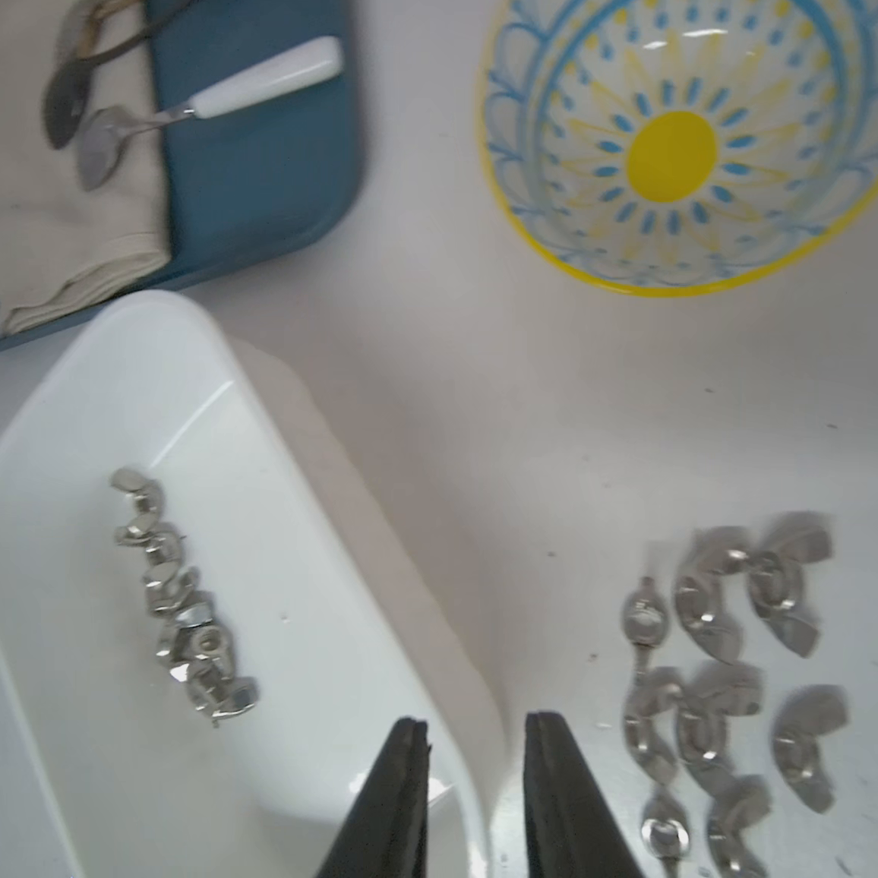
Compared with the spot now at the image centre, does the dark-blue tray @ (266, 164) slip out of the picture earlier or later when the camera turns left?
[A] earlier [B] later
Answer: [B] later
To look directly at the patterned bowl @ (706, 107), should a person sharing the camera's viewpoint turn left or right?
[A] right [B] left
Answer: [A] right
